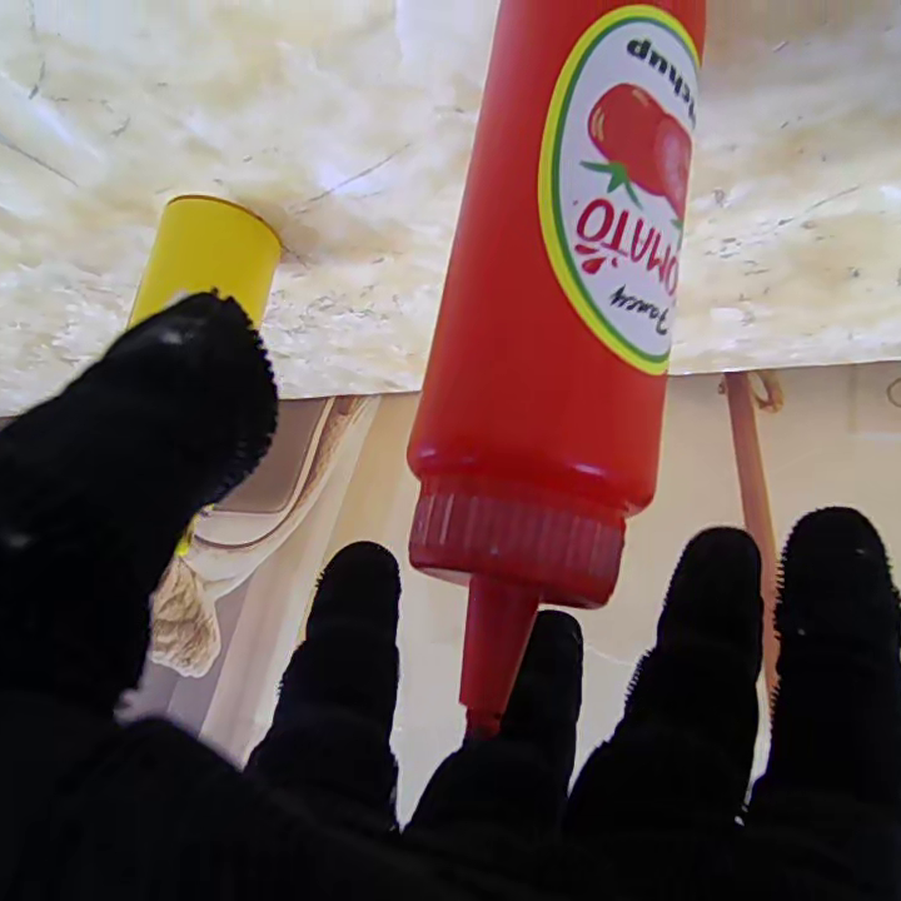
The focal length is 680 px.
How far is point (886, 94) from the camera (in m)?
0.17
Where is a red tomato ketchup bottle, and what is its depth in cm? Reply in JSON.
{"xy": [554, 288], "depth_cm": 11.5}
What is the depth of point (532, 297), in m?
0.12
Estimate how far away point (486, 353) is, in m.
0.12
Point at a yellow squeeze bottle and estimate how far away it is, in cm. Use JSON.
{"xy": [204, 252], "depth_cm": 25.7}
